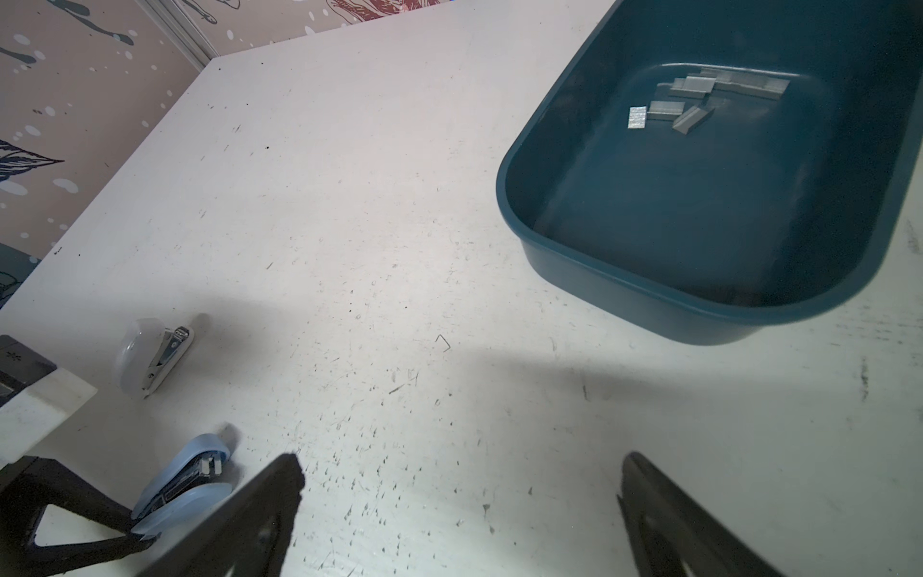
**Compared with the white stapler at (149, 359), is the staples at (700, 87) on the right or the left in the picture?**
Right

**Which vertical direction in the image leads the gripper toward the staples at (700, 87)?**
Up

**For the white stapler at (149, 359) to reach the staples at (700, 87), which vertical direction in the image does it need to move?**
Up

